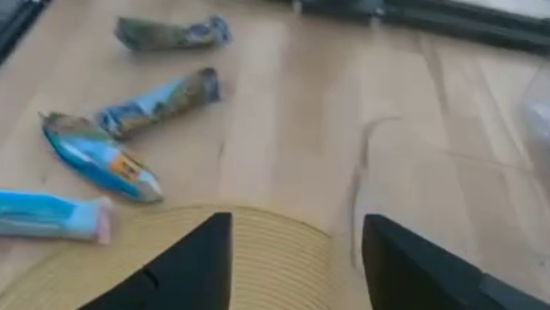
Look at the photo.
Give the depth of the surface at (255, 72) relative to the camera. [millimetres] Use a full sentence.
In camera coordinates, the surface at (255, 72) has a depth of 502 mm.
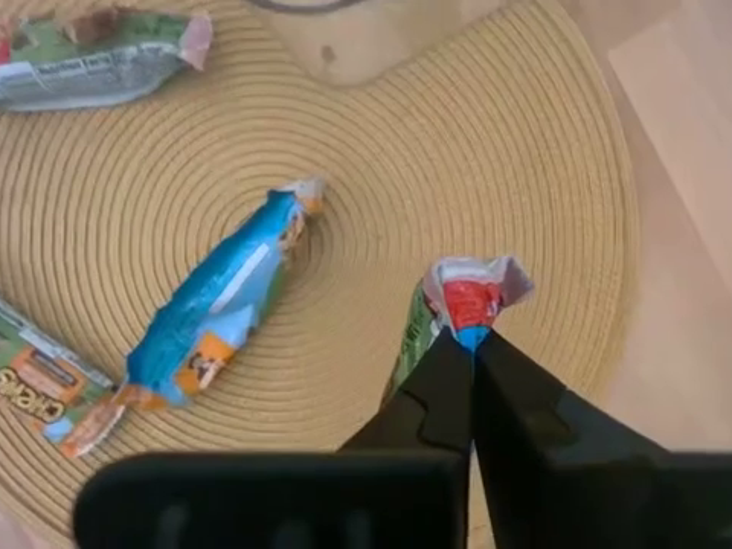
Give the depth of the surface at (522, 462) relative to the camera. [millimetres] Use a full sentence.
In camera coordinates, the surface at (522, 462) has a depth of 65 mm.
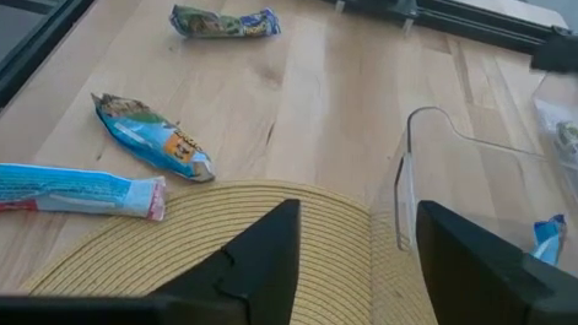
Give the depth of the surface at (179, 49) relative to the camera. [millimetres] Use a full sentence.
In camera coordinates, the surface at (179, 49) has a depth of 456 mm.
